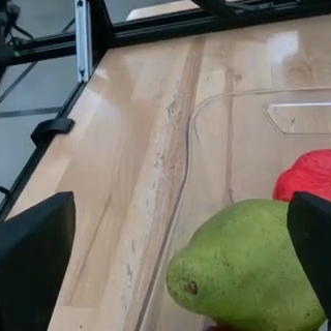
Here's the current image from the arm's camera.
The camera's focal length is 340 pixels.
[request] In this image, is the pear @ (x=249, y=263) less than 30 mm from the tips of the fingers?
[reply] no
